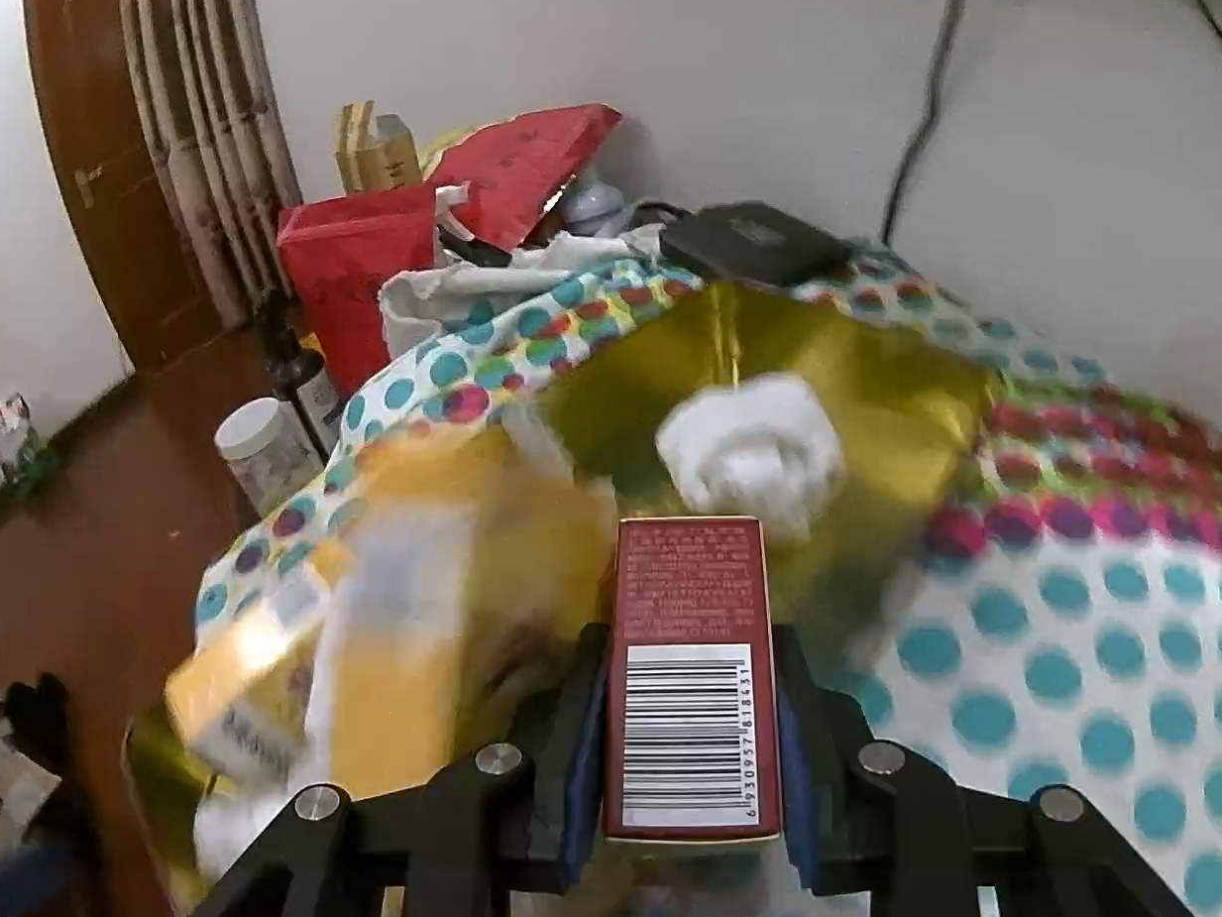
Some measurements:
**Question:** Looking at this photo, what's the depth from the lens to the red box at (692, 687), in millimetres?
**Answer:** It's 95 millimetres away.

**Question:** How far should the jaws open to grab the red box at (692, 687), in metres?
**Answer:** Approximately 0.028 metres.

